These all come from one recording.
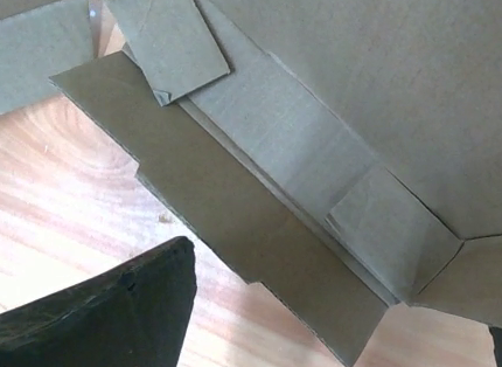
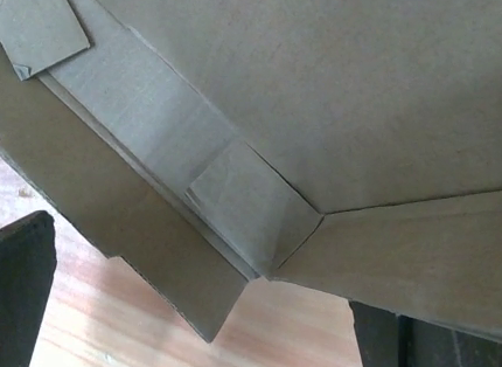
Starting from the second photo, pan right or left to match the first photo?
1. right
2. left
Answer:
2
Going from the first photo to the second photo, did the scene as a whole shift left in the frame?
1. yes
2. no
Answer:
1
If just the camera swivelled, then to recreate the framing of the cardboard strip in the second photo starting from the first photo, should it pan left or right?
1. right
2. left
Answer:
1
